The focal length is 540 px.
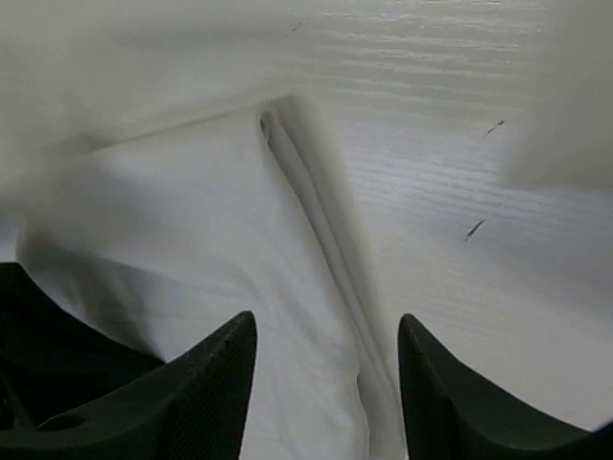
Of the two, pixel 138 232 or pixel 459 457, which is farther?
pixel 138 232

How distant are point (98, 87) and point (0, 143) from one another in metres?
0.113

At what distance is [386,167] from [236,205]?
0.254 feet

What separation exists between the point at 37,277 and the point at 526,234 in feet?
1.100

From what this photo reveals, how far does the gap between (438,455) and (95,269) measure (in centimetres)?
29.5

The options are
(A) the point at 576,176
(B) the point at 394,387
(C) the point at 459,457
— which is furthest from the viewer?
(B) the point at 394,387

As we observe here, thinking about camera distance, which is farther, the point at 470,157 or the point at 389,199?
the point at 389,199

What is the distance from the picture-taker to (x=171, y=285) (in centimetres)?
29.7

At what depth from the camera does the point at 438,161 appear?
0.555 feet

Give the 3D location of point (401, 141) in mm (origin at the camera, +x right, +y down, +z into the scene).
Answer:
(31, -28, 173)

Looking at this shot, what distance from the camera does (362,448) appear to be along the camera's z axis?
10.67 inches

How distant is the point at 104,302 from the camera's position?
34.7cm

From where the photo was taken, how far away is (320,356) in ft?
0.831

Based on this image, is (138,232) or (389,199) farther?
(138,232)

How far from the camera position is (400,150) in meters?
0.175

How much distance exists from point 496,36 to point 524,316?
3.67 inches

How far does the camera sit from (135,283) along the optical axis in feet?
1.046

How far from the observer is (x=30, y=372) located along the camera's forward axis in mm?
273

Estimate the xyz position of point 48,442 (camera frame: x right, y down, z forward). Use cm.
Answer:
(-3.0, 2.5, 6.3)

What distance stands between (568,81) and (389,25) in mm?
52

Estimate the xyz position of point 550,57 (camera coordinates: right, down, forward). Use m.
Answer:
(0.063, -0.044, 0.136)

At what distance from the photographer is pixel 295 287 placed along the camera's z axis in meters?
0.240

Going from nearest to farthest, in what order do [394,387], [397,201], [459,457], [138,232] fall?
[459,457] < [397,201] < [394,387] < [138,232]
